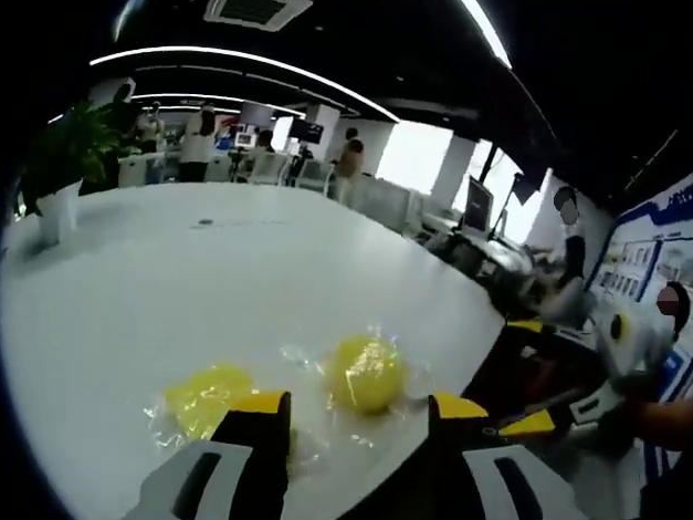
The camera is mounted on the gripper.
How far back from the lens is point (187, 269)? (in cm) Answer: 31.4 centimetres from the camera.
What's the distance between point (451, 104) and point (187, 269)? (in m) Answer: I'd say 4.300 metres.
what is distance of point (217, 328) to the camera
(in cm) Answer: It's 23.6 centimetres away.
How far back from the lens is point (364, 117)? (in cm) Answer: It's 531.7 centimetres away.
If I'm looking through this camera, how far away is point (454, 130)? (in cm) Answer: It's about 392.4 centimetres away.
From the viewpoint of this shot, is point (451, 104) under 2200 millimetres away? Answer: No.
